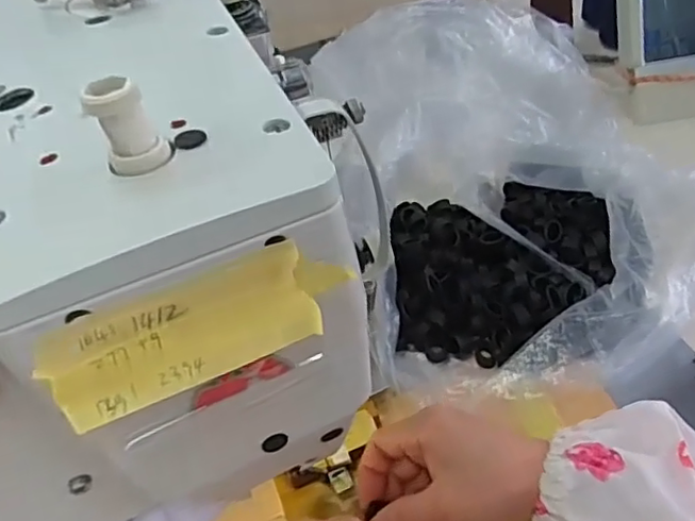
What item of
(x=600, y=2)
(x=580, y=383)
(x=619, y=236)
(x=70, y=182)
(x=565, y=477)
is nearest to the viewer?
(x=70, y=182)

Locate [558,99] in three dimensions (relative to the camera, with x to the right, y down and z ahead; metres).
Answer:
(0.167, -0.128, 0.470)

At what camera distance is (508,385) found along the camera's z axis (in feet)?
1.374

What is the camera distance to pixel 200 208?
0.207 m

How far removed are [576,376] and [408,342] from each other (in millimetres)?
123

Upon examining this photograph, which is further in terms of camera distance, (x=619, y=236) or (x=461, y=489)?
(x=619, y=236)

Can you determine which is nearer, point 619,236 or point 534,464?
point 534,464

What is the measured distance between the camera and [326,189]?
0.209 m

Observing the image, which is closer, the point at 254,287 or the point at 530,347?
the point at 254,287

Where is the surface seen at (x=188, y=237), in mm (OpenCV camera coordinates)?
(-46, -8, 204)

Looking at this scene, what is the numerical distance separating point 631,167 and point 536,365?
7.34 inches

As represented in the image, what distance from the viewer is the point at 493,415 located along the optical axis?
0.414 m

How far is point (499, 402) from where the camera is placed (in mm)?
416

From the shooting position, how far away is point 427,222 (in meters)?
0.509

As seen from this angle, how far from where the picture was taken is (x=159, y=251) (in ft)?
0.668

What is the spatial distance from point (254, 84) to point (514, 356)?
0.261m

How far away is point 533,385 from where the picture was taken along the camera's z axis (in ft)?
1.351

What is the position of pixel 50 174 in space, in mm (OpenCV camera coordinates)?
(-99, -30, 238)

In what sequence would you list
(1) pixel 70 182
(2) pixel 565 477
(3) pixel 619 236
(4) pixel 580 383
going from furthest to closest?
(3) pixel 619 236
(4) pixel 580 383
(2) pixel 565 477
(1) pixel 70 182

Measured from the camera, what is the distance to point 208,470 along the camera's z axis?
0.280 metres

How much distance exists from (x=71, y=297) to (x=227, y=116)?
0.085 meters

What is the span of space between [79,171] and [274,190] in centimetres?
7.3
